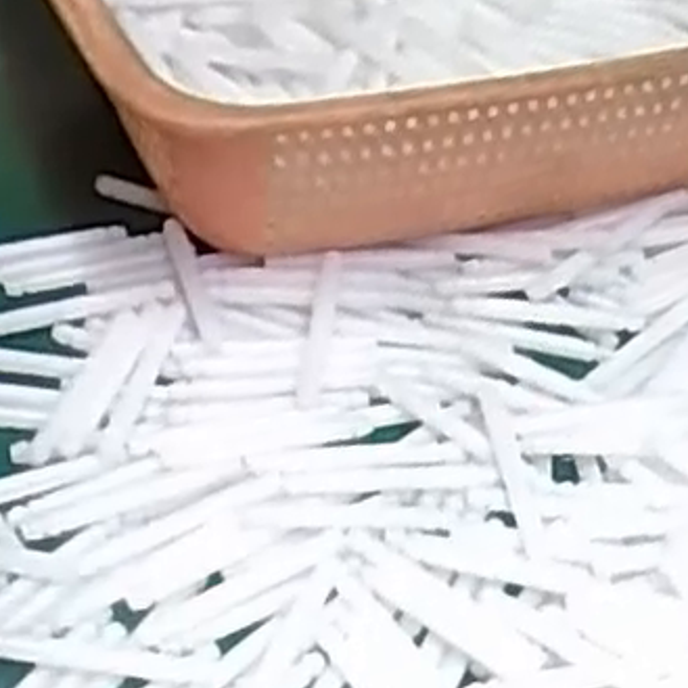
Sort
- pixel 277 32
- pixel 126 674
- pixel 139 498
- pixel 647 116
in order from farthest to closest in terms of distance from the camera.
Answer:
pixel 277 32 → pixel 647 116 → pixel 139 498 → pixel 126 674

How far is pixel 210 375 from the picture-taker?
1.257 feet

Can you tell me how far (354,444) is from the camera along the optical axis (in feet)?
1.217

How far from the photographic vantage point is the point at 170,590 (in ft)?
1.097

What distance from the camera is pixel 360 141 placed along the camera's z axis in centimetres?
37.2

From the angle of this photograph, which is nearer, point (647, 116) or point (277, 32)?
point (647, 116)

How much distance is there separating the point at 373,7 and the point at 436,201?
3.18 inches

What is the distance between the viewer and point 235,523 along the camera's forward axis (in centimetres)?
34.8

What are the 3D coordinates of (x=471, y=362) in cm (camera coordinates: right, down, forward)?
(3.7, 0.6, 39.7)

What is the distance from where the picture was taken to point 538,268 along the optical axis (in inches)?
16.36

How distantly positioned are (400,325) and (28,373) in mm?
110

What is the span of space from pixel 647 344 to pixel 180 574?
15.9cm

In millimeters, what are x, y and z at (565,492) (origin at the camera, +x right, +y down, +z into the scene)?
(60, 40, 367)

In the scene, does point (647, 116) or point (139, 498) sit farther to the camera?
point (647, 116)

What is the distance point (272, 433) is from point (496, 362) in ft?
0.242

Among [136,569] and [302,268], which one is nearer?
[136,569]

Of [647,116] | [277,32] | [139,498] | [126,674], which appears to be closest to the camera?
[126,674]

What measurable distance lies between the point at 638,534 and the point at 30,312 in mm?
185

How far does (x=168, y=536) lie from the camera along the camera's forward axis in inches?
13.59

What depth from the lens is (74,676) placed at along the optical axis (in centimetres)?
31.9

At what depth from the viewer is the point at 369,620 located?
338 mm

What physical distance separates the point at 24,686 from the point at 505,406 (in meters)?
0.152

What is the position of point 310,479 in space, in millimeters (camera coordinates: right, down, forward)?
(-9, 36, 361)
